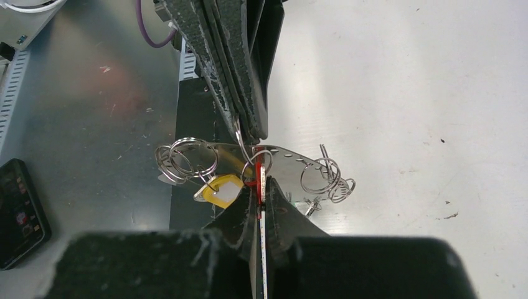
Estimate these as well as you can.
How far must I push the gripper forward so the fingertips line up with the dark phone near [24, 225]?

8.8 cm

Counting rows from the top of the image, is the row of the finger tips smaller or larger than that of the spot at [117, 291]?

smaller

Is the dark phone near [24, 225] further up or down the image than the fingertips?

down

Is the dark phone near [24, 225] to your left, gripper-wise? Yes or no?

yes

